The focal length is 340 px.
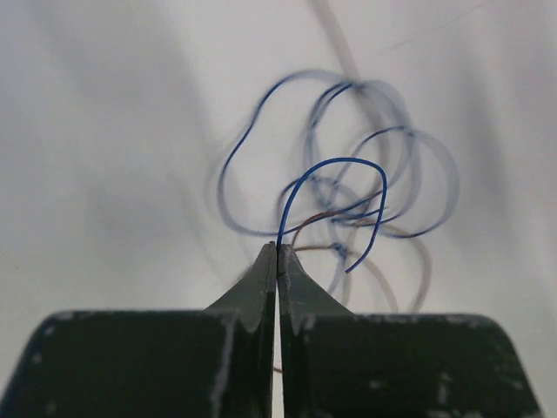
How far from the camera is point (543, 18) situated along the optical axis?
281 mm

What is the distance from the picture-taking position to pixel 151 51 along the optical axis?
194 millimetres

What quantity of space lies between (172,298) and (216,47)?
155mm

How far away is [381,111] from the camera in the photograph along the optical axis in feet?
0.79

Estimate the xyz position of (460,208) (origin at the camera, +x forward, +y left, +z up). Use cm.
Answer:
(27.2, -14.4, 0.3)

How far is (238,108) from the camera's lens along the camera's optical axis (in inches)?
8.31

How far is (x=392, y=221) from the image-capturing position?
9.95 inches

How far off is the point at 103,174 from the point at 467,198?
0.27 meters

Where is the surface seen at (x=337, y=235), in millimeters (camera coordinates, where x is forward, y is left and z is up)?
(239, -39, -17)

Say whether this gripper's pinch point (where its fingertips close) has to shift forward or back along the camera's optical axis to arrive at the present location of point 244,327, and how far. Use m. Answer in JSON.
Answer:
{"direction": "back", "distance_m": 0.108}

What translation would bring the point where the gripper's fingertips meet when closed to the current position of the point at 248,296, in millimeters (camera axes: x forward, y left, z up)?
(-61, 7, -4)

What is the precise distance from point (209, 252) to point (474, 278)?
8.72 inches

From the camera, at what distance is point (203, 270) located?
0.21 metres

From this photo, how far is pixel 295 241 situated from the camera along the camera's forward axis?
9.06 inches

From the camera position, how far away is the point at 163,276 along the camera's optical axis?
20.6 centimetres

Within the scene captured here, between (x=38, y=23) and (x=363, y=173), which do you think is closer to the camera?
(x=38, y=23)

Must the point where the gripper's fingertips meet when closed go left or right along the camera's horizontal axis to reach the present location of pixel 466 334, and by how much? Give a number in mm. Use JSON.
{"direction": "right", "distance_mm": 20}

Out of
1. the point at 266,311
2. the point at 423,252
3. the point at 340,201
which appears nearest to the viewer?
the point at 266,311

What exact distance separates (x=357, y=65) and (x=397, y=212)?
0.11 m

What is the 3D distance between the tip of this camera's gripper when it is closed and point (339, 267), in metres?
0.10

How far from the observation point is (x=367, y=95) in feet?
0.78

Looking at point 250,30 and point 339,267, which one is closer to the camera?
point 250,30

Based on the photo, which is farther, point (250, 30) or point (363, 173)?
point (363, 173)

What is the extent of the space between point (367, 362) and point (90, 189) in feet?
0.65

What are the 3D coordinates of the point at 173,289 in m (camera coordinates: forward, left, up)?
(0.209, 0.066, -0.048)

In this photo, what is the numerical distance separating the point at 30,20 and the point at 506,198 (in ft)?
1.15

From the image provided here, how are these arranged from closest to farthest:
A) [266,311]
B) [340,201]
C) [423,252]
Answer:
[266,311] → [340,201] → [423,252]
